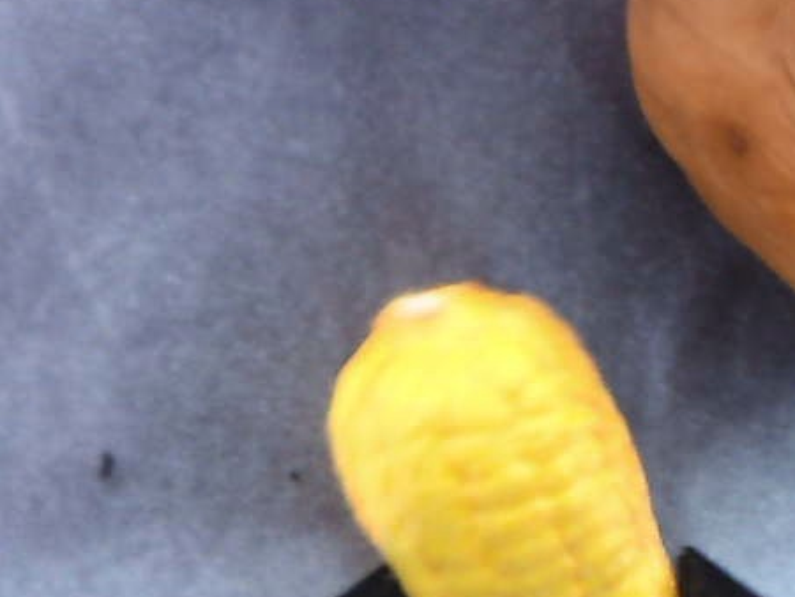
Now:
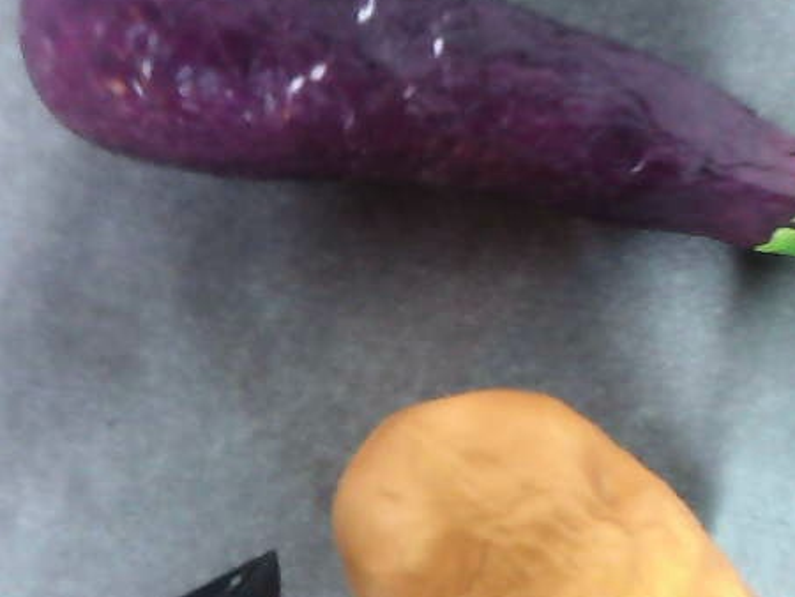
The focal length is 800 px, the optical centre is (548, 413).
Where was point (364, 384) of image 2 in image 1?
out of view
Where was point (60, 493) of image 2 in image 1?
[278, 37]
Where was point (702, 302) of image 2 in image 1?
out of view
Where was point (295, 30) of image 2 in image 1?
out of view
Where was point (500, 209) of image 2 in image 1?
out of view
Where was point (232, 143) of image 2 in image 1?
out of view
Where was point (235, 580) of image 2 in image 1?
on the gripper
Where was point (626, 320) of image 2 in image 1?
out of view
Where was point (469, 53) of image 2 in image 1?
out of view
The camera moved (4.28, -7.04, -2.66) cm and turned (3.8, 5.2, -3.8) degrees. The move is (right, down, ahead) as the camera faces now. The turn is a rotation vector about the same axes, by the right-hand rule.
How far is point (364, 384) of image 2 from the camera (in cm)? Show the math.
Match in image 1: out of view, so can't triangulate
Depth by eye ≈ 17.3 cm
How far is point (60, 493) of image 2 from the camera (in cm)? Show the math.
Match in image 1: (278, 37)
Lens distortion: small
Corrected for the turn = (278, 37) rotated by (-3.8, -5.2, 3.8) degrees = (228, 69)
Disparity in y = 69 - 493 = -424 px
Pixels from centre = 69 - 413 = -344 px
Depth = (focal length × move down - pixels from centre × move ahead) / disparity = (800 × (-7.04) - (-344) × (-2.66)) / (-424) = (-5632 - 915.04) / (-424) = -6547.04 / (-424) = 15.4 cm
